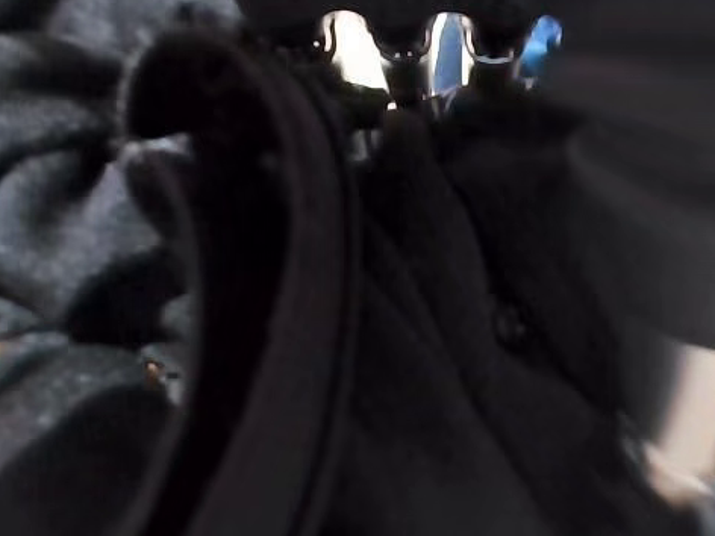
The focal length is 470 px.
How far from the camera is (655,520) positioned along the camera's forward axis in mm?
97

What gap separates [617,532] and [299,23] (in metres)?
0.129

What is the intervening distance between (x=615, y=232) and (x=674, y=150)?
18mm

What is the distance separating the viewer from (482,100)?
107 mm

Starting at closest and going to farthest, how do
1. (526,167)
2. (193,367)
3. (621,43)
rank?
1. (621,43)
2. (193,367)
3. (526,167)

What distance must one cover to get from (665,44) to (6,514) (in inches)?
4.43

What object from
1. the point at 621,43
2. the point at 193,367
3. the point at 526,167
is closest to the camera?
the point at 621,43

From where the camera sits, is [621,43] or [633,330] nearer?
[621,43]

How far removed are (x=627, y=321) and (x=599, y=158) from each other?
0.033m

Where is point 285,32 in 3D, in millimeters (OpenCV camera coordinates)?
(-13, -43, 92)

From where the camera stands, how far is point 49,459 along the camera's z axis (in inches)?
3.48

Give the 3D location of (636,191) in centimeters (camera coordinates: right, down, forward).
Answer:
(4.0, -1.1, 6.5)

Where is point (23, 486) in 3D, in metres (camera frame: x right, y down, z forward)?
(-0.054, 0.036, 0.084)

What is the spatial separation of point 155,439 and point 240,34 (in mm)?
80

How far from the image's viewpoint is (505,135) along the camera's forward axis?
106 mm

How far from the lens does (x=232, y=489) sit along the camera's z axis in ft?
0.225

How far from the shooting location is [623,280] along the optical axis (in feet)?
0.254

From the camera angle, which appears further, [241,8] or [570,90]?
[241,8]

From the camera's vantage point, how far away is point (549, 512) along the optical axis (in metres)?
0.105

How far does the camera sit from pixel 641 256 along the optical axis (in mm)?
71

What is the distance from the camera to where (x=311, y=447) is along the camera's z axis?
0.074 meters

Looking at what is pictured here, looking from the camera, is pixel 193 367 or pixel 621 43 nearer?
pixel 621 43

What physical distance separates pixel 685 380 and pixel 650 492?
0.036 meters
